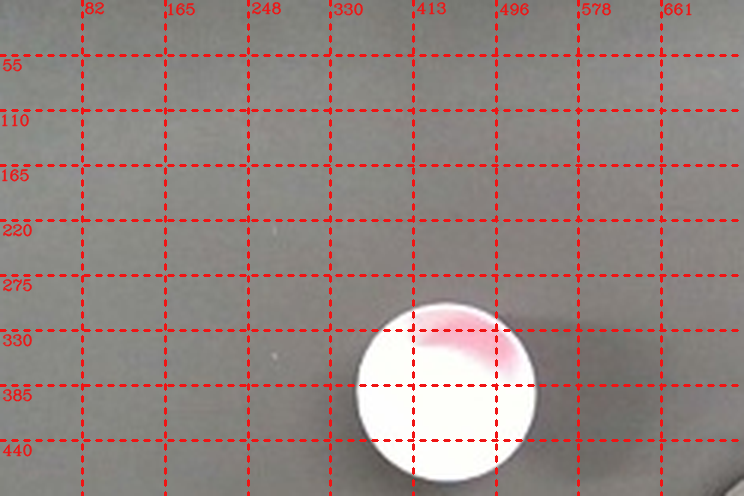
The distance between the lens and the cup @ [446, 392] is 58 centimetres.
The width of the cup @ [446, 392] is 8 centimetres.
